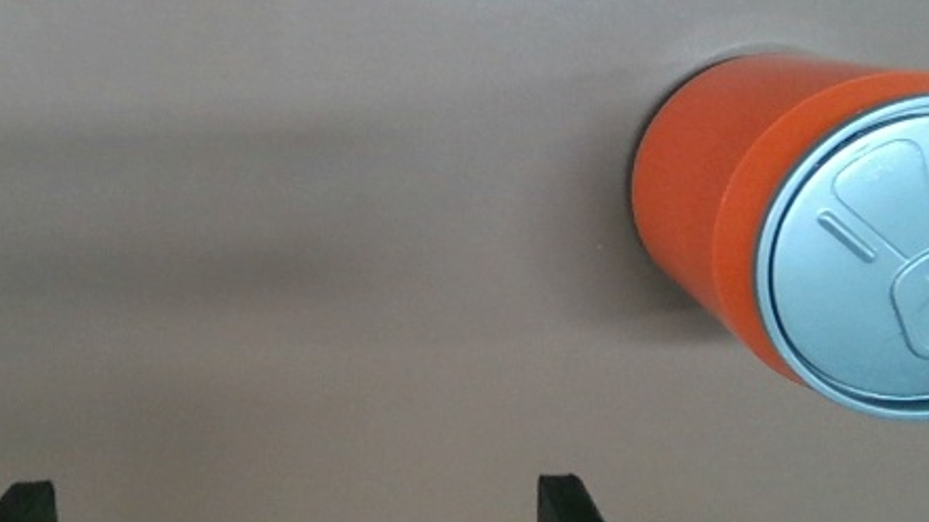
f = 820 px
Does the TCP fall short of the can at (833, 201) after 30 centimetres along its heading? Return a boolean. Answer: false
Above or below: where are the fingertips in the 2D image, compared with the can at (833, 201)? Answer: below
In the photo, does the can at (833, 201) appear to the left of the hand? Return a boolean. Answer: false
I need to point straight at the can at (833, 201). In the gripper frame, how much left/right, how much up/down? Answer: 24.8 centimetres right / 2.9 centimetres up
